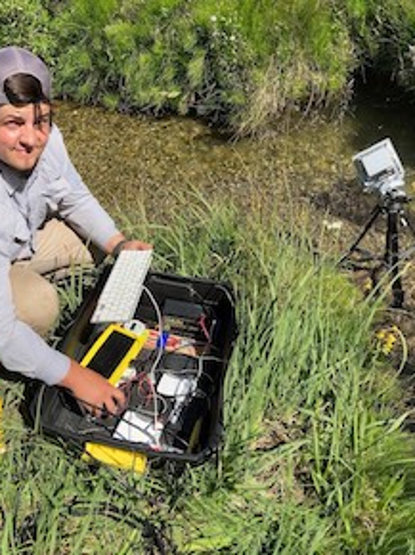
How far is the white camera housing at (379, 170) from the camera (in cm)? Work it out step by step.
Edge pixels: (379, 141), (401, 192)
True size ≈ 25.0 cm
Size in the image = sqrt((401 - 379)^2 + (192 - 141)^2) = 56 px
Focal length ≈ 780 px
Distance = focal length * true size / size in the image = 780 * 25.0 / 56 = 348.2 cm
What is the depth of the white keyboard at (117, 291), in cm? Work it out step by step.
Edge pixels: (136, 250), (109, 323)
True size ≈ 30.4 cm
Size in the image = sqrt((136 - 109)^2 + (323 - 250)^2) = 78 px
Distance = focal length * true size / size in the image = 780 * 30.4 / 78 = 304.0 cm
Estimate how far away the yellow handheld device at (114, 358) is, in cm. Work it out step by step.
Edge pixels: (146, 330), (109, 383)
True size ≈ 25.1 cm
Size in the image = sqrt((146 - 109)^2 + (383 - 330)^2) = 65 px
Distance = focal length * true size / size in the image = 780 * 25.1 / 65 = 301.2 cm
